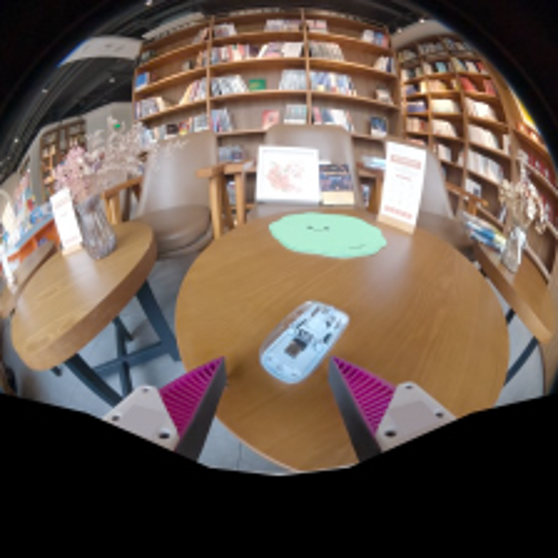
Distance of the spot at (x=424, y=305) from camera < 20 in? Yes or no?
yes
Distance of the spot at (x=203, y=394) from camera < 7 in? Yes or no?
yes
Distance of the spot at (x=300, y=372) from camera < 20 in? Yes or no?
yes
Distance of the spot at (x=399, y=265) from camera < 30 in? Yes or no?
yes
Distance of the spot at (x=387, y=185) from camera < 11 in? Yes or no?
no
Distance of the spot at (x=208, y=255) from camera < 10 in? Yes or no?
no
